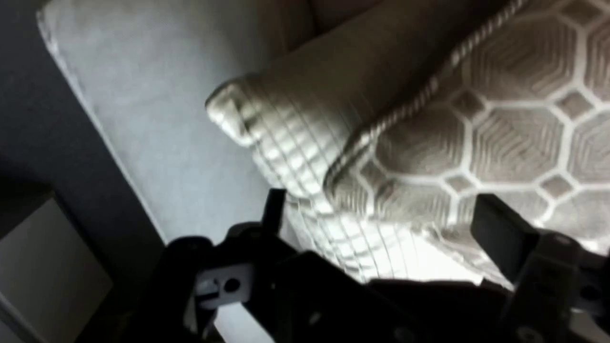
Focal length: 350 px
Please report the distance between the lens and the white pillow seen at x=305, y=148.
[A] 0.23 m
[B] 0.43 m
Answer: A
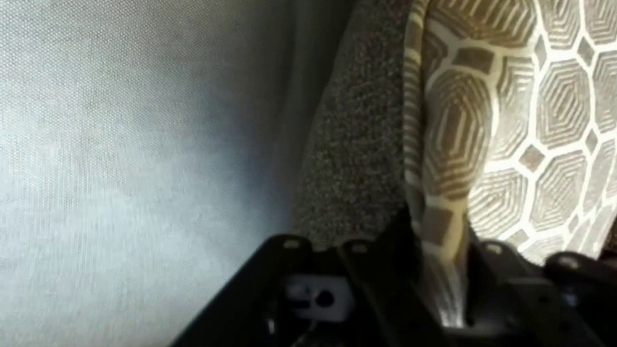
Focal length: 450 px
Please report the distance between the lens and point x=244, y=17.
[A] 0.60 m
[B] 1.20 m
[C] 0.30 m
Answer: C
